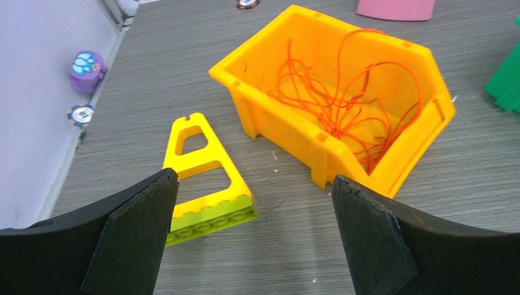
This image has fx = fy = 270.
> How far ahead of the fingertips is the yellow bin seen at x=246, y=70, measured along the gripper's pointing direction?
Roughly 142 millimeters
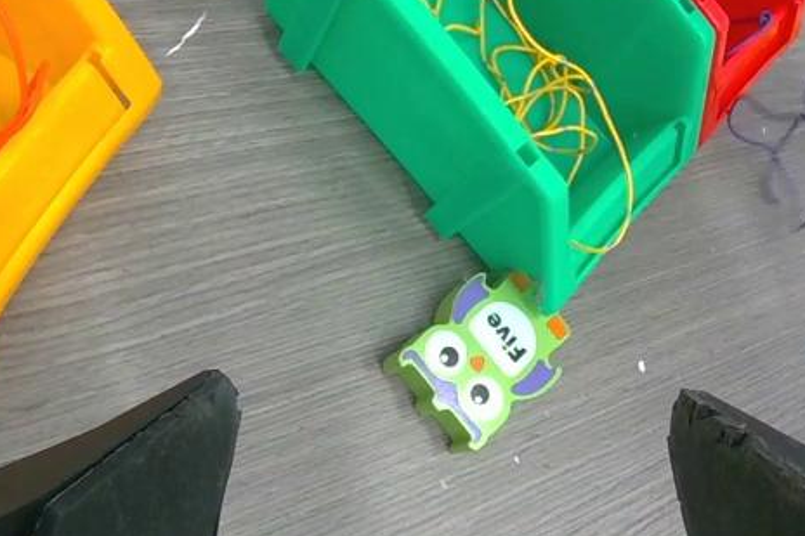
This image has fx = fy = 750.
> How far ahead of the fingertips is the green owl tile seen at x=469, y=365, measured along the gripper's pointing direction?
Roughly 89 millimeters
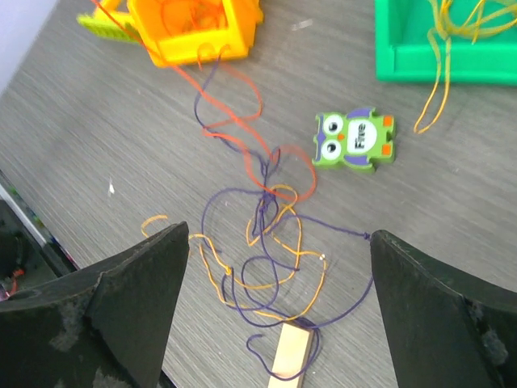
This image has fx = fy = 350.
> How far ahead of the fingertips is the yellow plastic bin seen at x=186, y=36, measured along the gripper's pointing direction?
Roughly 279 millimeters
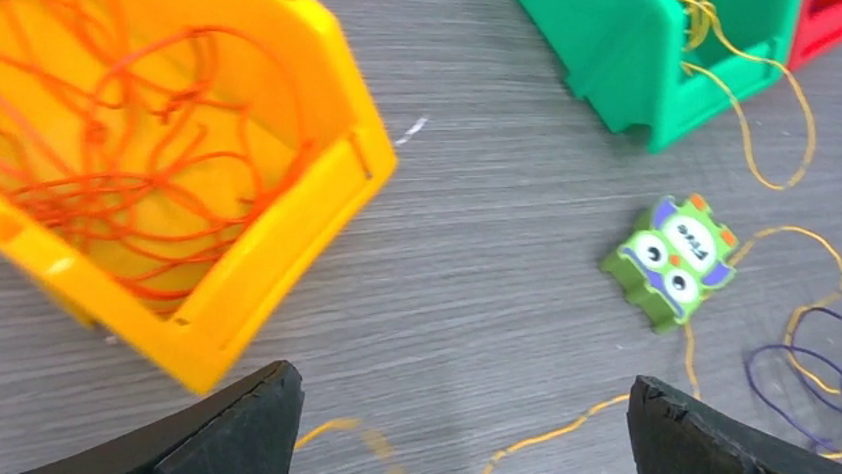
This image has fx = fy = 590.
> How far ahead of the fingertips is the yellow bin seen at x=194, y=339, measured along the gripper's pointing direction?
Roughly 31 millimeters
